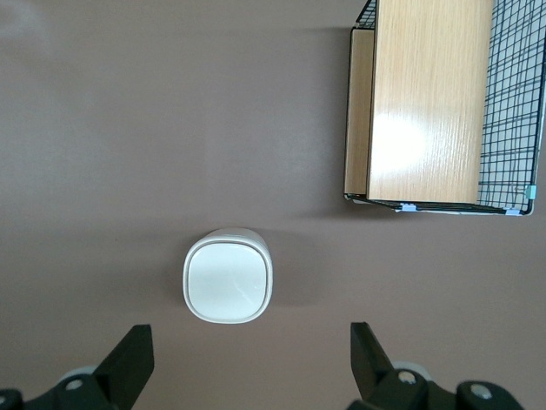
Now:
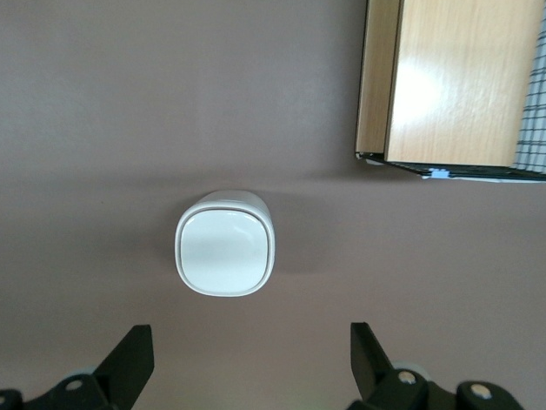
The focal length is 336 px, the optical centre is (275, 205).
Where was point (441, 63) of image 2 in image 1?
[408, 118]
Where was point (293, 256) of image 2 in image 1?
[290, 289]
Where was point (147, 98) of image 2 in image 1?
[161, 148]
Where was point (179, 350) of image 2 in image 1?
[180, 384]
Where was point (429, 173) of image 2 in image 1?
[400, 207]
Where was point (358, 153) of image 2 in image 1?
[346, 194]
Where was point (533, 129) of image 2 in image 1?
[489, 171]
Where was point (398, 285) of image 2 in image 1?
[389, 317]
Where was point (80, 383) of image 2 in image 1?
on the gripper
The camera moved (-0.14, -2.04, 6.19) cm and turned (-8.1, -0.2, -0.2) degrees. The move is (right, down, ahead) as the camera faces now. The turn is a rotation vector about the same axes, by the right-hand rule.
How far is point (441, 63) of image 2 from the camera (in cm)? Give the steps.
In image 1: (408, 118)
Lens distortion: small
Corrected for the turn = (408, 118) rotated by (8.1, 0.2, 0.2) degrees = (416, 65)
Parallax in x = 416 − 441 = -25 px
Pixels from centre = 416 − 275 = 141 px
Depth = (focal length × move right − pixels from centre × move ahead) ÷ parallax = (336 × (-0.14) − 141 × 6.19) ÷ (-25) = (-47.04 − 872.79) ÷ (-25) = -919.83 ÷ (-25) = 36.8 cm
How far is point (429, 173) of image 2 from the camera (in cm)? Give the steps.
In image 1: (400, 207)
Lens distortion: small
Corrected for the turn = (400, 207) rotated by (8.1, 0.2, 0.2) degrees = (403, 160)
Parallax in x = 403 − 429 = -26 px
Pixels from centre = 403 − 275 = 128 px
Depth = (focal length × move right − pixels from centre × move ahead) ÷ parallax = (336 × (-0.14) − 128 × 6.19) ÷ (-26) = (-47.04 − 792.32) ÷ (-26) = -839.36 ÷ (-26) = 32.3 cm
